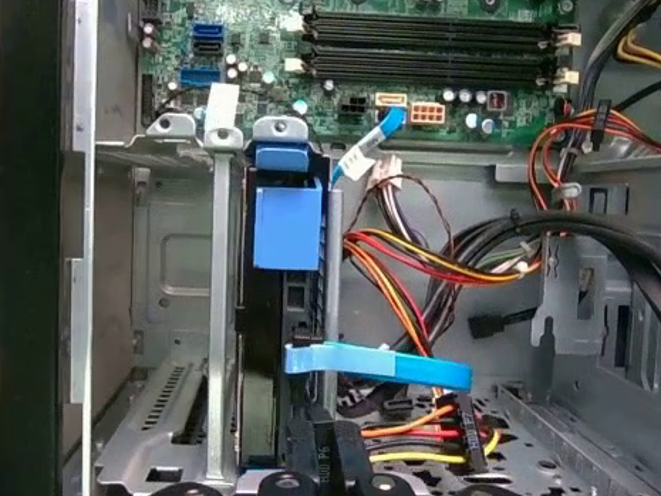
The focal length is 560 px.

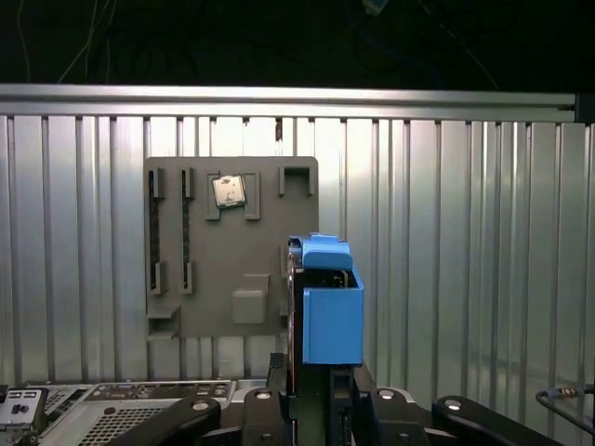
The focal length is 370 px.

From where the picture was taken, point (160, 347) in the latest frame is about 451 mm away.
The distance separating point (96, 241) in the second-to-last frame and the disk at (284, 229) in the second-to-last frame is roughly 113 mm.
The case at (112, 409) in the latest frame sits 378 mm from the camera.
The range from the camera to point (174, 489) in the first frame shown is 106 mm.
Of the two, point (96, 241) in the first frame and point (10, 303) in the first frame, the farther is point (96, 241) in the first frame.
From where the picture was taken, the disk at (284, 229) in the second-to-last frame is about 178 mm away.
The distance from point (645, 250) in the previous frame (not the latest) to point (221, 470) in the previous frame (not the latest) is 193 mm.
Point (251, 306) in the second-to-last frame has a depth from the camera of 183 mm.
